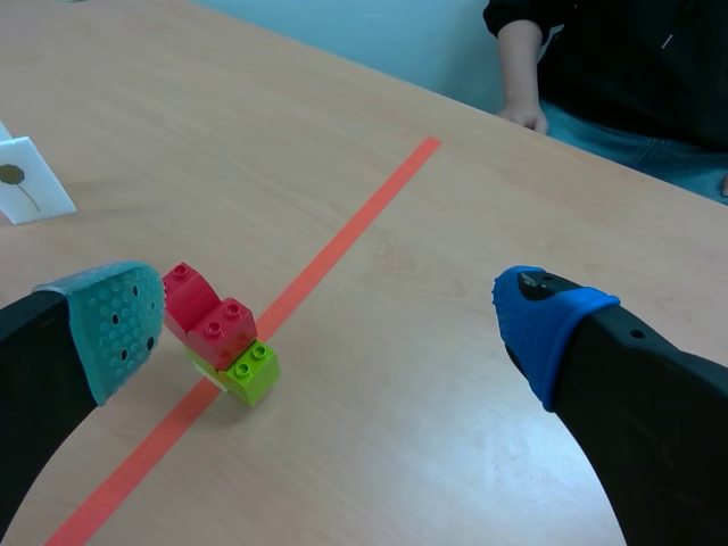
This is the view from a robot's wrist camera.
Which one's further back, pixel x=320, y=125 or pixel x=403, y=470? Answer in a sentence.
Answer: Between pixel x=403, y=470 and pixel x=320, y=125, the one that lies farther from the camera is pixel x=320, y=125.
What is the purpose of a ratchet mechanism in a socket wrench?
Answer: To allow turning in only one direction
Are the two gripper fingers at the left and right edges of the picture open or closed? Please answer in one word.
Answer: Open
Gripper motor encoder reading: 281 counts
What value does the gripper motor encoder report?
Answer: The gripper motor encoder reports 281 counts.
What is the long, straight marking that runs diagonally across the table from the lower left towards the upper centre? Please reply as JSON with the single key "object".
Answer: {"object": "strip of red tape"}
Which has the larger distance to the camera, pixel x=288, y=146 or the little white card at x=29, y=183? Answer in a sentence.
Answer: Seen from the camera, of pixel x=288, y=146 and the little white card at x=29, y=183 the further one is pixel x=288, y=146.
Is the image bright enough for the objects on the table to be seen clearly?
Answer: Yes, the scene is well lit and the objects on the table are clearly visible.
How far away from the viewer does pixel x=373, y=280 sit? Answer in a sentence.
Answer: From the viewpoint of this photo, pixel x=373, y=280 is 41.4 cm away.
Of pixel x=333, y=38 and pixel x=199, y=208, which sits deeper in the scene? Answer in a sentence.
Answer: Looking at pixel x=333, y=38 and pixel x=199, y=208, the one further back is pixel x=333, y=38.
